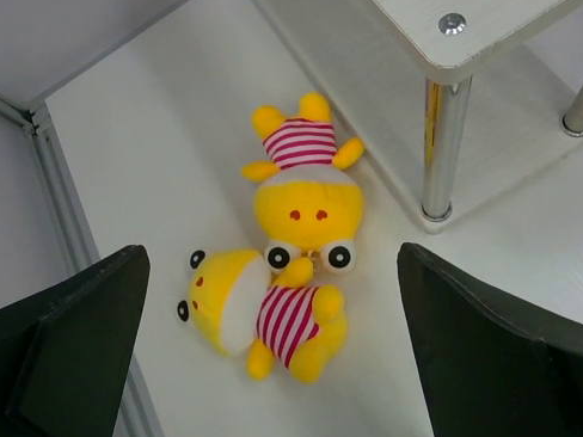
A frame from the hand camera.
(1) Depth of the shelf leg at (439, 148) from the viewer? Answer in a sentence.
Solution: The shelf leg at (439, 148) lies at roughly 32.4 cm from the camera.
(2) What's the distance from my viewpoint to point (61, 237)? Answer in a sentence.
Solution: From the lens, point (61, 237) is about 68.3 cm away.
(3) Estimate depth: point (20, 428). Answer in a sentence.
Solution: Point (20, 428) lies at roughly 7.6 cm from the camera.
(4) How far apart, point to point, are the shelf leg at (439, 148) and point (20, 428)? Answer in a sentence.
Solution: The distance of the shelf leg at (439, 148) from point (20, 428) is about 30.0 cm.
(5) how far is it point (192, 265) to point (20, 96)
Answer in a sentence.
Solution: The straight-line distance between point (192, 265) and point (20, 96) is 47.4 cm.
